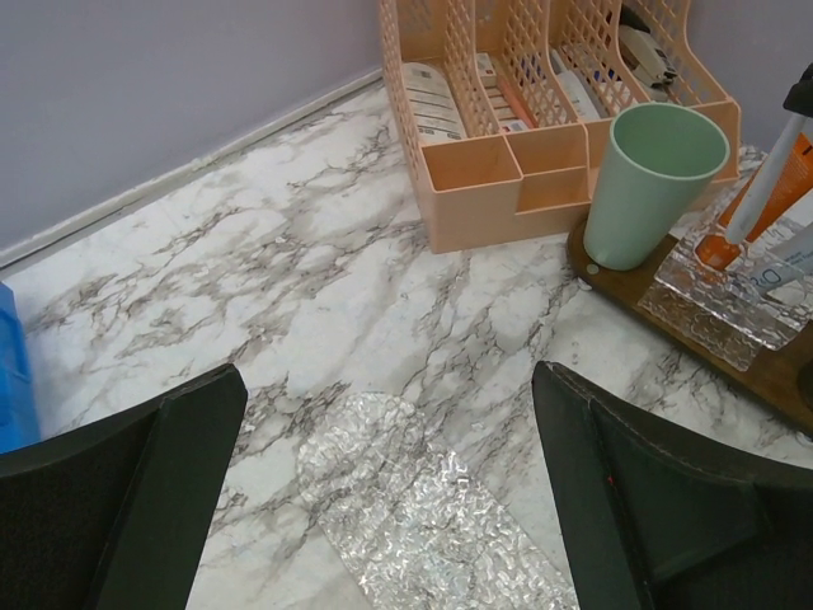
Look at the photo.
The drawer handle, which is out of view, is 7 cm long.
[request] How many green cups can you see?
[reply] There is one green cup.
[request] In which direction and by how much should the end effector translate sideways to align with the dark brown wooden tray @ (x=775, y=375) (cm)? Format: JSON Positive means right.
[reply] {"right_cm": 30.9}
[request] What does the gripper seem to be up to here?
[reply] It seems to be reaching toward the crinkled clear sheet on the marbled surface, perhaps to pick it up.
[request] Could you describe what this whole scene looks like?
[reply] Two dark gripper fingers reach over a white marbled surface with a crinkled, clear, shiny sheet lying on it. At the back are a peach-coloured organizer with lattice dividers and a green cup, with a brown wooden board and other items to the right. A plain greyish wall rises behind it all, and a bit of something blue shows at the left edge.
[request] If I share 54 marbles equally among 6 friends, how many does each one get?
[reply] Each friend gets 9 marbles.
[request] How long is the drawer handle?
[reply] The drawer handle is 7 cm long.
